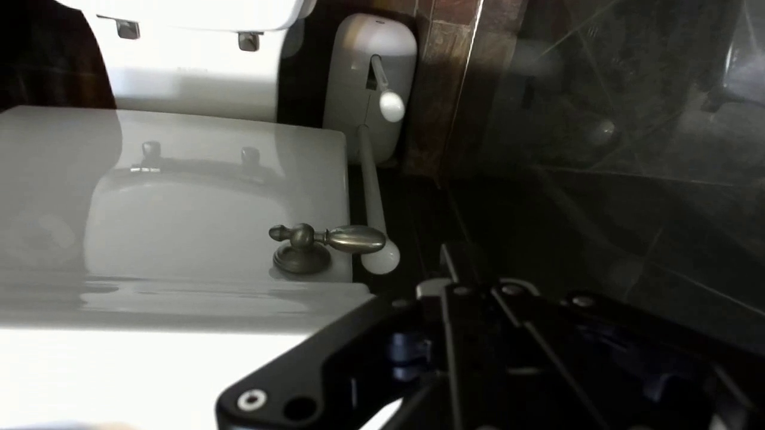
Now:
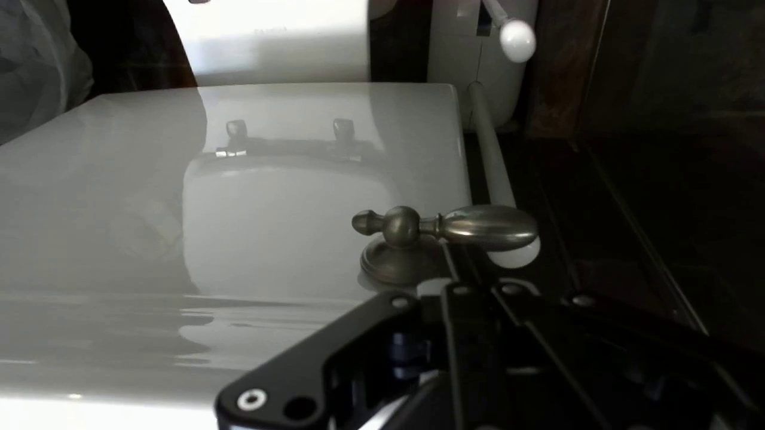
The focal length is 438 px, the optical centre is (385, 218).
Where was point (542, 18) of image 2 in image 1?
[416, 83]
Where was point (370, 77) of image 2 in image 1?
[276, 117]
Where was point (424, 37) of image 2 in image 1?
[323, 82]
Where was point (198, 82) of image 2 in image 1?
[117, 104]
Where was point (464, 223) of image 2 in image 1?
[341, 235]
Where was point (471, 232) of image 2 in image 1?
[345, 241]
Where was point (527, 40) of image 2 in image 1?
[399, 107]
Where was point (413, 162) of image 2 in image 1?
[310, 192]
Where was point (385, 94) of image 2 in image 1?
[287, 134]
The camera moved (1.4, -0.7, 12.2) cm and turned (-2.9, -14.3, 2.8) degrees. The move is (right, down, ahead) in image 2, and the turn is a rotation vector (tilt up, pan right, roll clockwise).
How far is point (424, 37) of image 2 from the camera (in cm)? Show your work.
Same point in image 1: (323, 82)
Lens distortion: small
Corrected for the turn = (323, 82) rotated by (2.9, 14.3, -2.8) degrees = (426, 59)
Disparity in y = 59 - 37 = 22 px
Pixels from centre = 59 - 218 = -159 px
Depth = (focal length * move down - pixels from centre * move ahead) / disparity = (438 * (-0.7) - (-159) * 12.2) / 22 = (-306.6 - (-1939.8)) / 22 = 1633.2 / 22 = 74.2 cm
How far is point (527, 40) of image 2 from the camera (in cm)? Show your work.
Same point in image 1: (399, 107)
Lens distortion: small
Corrected for the turn = (399, 107) rotated by (2.9, 14.3, -2.8) degrees = (506, 75)
Disparity in y = 75 - 40 = 35 px
Pixels from centre = 75 - 218 = -143 px
Depth = (focal length * move down - pixels from centre * move ahead) / disparity = (438 * (-0.7) - (-143) * 12.2) / 35 = (-306.6 - (-1744.6)) / 35 = 1438 / 35 = 41.1 cm
